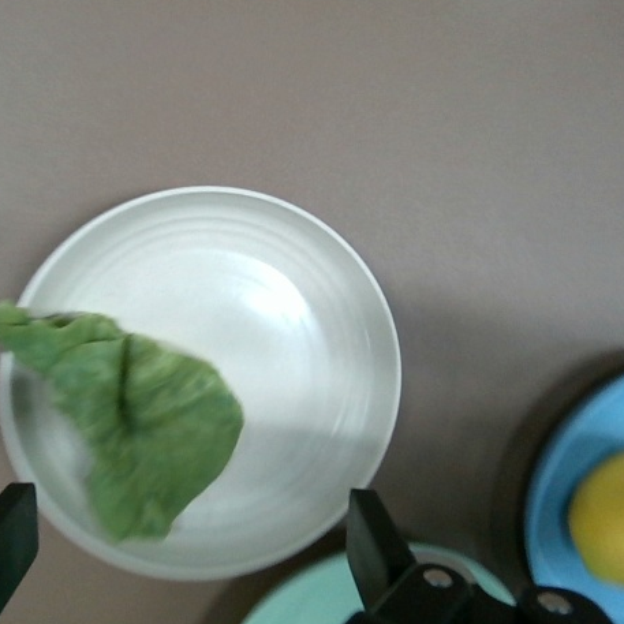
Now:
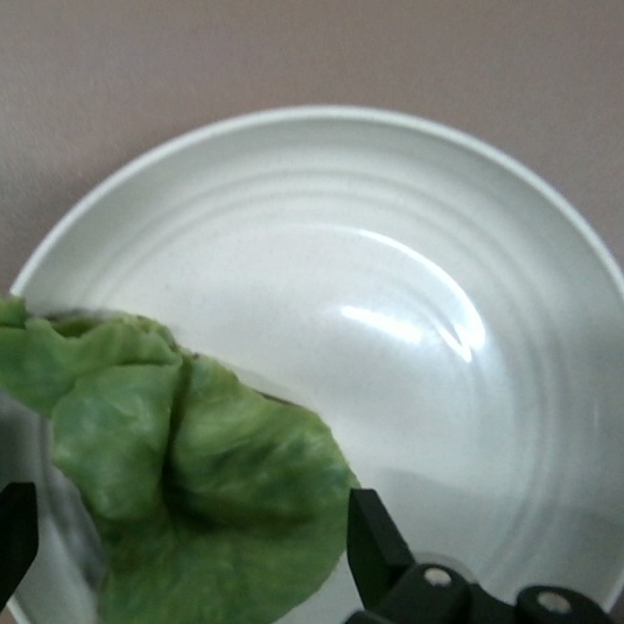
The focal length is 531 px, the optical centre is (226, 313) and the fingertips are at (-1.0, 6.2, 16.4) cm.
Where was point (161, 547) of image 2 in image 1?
[122, 448]
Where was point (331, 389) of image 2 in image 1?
[217, 347]
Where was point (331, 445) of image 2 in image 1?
[220, 381]
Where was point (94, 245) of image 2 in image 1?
[66, 273]
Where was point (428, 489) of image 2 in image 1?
[282, 402]
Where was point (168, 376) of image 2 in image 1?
[116, 346]
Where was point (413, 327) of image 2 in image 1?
[262, 304]
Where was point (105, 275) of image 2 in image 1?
[73, 289]
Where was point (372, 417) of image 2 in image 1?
[243, 361]
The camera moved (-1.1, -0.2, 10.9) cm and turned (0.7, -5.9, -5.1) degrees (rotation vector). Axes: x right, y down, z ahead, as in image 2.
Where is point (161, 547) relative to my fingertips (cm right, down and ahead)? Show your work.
Same point in image 1: (122, 448)
Lens distortion: small
With the camera's turn undone = (122, 448) rotated by (-0.7, 5.9, 5.1) degrees = (166, 445)
Parallax in y = 445 - 547 = -102 px
Pixels from centre = 445 - 313 = 132 px
Depth = (focal length · move down - pixels from centre · move ahead) / parallax = (531 · (-0.2) - 132 · 10.9) / (-102) = (-106.2 - 1438.8) / (-102) = -1545 / (-102) = 15.1 cm
Right of the camera = (x - centre x) · depth / focal length = (161 - 226) · 15.1 / 531 = -1.8 cm
Down from the camera = (y - centre y) · depth / focal length = (547 - 313) · 15.1 / 531 = 6.7 cm
From the fingertips = (right, down, depth) - fingertips = (-1.8, 6.7, 15.1) - (-1.0, 6.2, 16.4) = (-0.8, 0.5, -1.3) cm
Between the fingers? yes
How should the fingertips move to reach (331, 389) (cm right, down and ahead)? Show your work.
Same point in image 1: (217, 347)
Lens distortion: small
With the camera's turn undone = (217, 347) rotated by (-0.7, 5.9, 5.1) degrees = (268, 355)
Parallax in x = 268 - 331 = -63 px
Pixels from centre = 268 - 226 = 42 px
Depth = (focal length · move right - pixels from centre · move ahead) / parallax = (531 · (-1.1) - 42 · 10.9) / (-63) = (-584.1 - 457.8) / (-63) = -1041.9 / (-63) = 16.5 cm
Right of the camera = (x - centre x) · depth / focal length = (331 - 226) · 16.5 / 531 = 3.3 cm
Down from the camera = (y - centre y) · depth / focal length = (389 - 313) · 16.5 / 531 = 2.4 cm
From the fingertips = (right, down, depth) - fingertips = (3.3, 2.4, 16.5) - (-1.0, 6.2, 16.4) = (4.3, -3.8, 0.1) cm
Between the fingers? no
